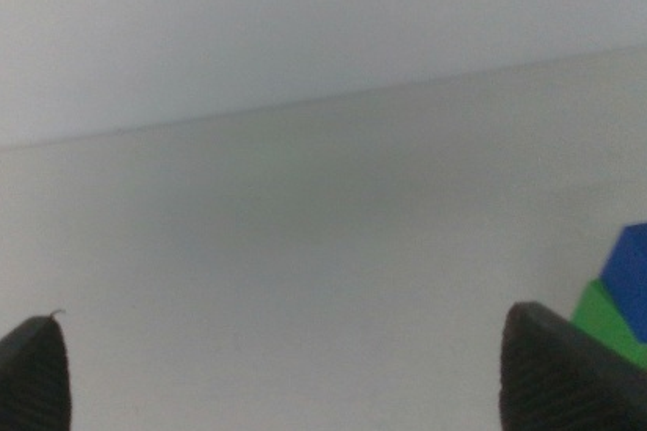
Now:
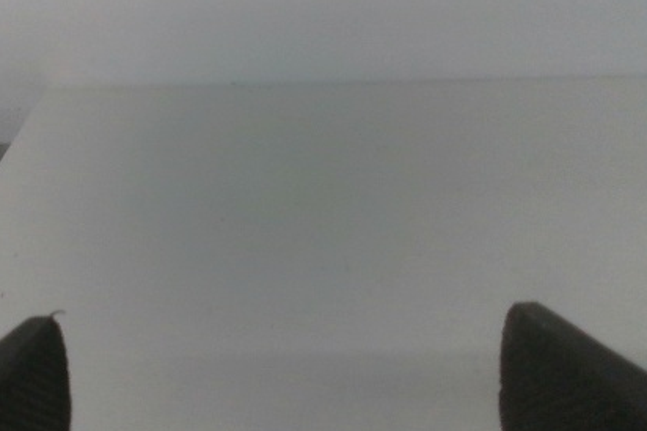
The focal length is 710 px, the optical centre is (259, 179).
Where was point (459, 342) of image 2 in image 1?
[325, 401]
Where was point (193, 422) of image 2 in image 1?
out of view
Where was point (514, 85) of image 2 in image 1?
[365, 97]
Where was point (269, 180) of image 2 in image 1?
[169, 250]
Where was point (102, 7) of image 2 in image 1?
out of view
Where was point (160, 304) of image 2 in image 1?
[102, 403]
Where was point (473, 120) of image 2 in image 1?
[332, 148]
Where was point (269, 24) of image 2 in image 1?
[146, 80]
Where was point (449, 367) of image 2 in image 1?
[319, 426]
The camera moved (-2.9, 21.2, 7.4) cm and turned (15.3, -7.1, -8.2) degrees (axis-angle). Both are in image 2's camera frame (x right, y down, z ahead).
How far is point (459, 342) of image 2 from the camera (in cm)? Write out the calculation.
Same point in image 1: (325, 401)
Lens distortion: small
With the camera's turn undone = (325, 401) rotated by (-15.3, 7.1, 8.2) degrees = (378, 656)
Disparity in y = 656 − 342 = 314 px
Pixels from centre = 656 − 179 = 477 px
Depth = (focal length × move down − pixels from centre × move ahead) / disparity = (710 × 21.2 − 477 × 7.4) / 314 = (15052 − 3529.8) / 314 = 11522.2 / 314 = 36.7 cm
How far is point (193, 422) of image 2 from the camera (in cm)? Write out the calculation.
Same point in image 1: out of view, so can't triangulate
Depth ≈ 33.2 cm
